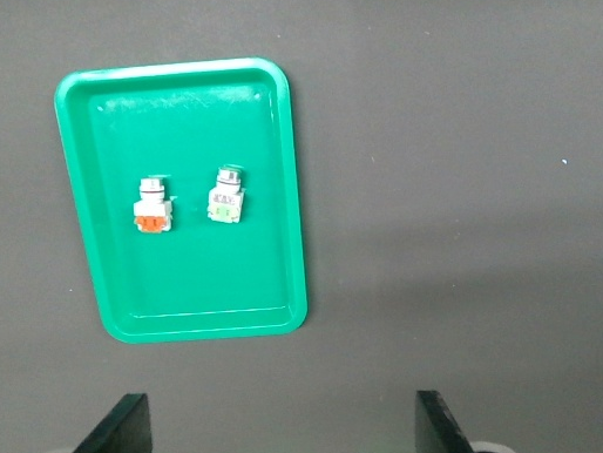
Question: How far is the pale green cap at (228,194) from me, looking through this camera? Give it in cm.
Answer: 53.9

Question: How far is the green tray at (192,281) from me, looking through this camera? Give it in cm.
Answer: 59.4

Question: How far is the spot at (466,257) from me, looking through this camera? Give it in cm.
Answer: 57.7

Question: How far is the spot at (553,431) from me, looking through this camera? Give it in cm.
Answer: 63.4

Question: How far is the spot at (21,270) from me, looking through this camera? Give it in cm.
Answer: 59.5

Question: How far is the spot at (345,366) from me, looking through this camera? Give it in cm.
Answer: 61.7

